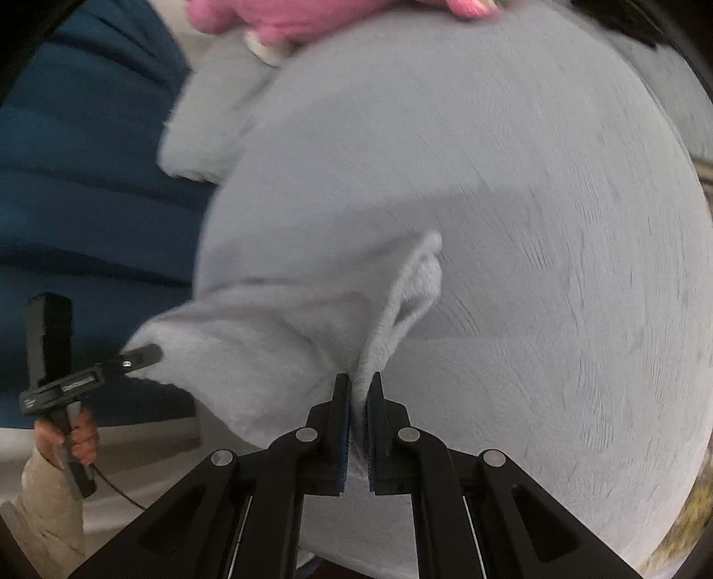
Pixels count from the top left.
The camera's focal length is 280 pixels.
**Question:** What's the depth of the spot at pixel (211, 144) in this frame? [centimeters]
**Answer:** 49.8 cm.

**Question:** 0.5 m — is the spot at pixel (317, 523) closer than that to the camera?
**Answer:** Yep.

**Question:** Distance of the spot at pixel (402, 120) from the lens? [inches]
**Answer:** 11.6 in.

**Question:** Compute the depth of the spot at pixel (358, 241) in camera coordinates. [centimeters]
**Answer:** 30.2 cm.

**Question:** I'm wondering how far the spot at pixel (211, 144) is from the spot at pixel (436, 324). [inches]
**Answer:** 24.7 in.

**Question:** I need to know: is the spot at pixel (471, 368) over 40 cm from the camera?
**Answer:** Nope.

